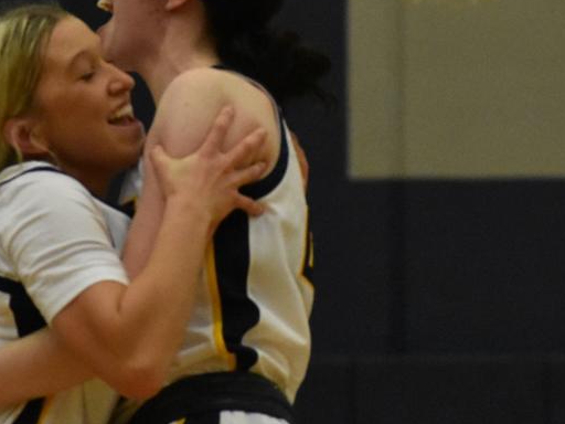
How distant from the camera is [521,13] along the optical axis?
10630mm

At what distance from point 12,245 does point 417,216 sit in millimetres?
5919

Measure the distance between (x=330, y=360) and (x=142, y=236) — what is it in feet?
17.8

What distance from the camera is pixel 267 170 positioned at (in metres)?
5.01

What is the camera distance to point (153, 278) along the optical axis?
4.63 m

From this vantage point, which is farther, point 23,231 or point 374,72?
point 374,72

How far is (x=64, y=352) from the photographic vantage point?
4.68 metres

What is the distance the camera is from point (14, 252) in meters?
4.75

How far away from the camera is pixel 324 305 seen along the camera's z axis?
10.6 metres

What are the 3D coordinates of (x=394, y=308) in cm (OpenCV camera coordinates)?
(33, 29, 1062)

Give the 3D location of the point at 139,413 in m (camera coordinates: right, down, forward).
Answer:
(-0.20, 0.28, 4.97)

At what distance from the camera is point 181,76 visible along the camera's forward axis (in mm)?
5074

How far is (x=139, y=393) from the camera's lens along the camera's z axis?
465 cm

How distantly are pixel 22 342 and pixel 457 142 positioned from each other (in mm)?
5978

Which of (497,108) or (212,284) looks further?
(497,108)

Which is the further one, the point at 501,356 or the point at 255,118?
the point at 501,356

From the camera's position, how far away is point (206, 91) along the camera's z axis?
4989 millimetres

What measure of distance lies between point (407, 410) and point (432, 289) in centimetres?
50

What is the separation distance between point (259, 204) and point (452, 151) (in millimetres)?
5687

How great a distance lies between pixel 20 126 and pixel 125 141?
219 millimetres

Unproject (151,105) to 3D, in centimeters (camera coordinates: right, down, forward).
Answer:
(-38, -31, 1048)
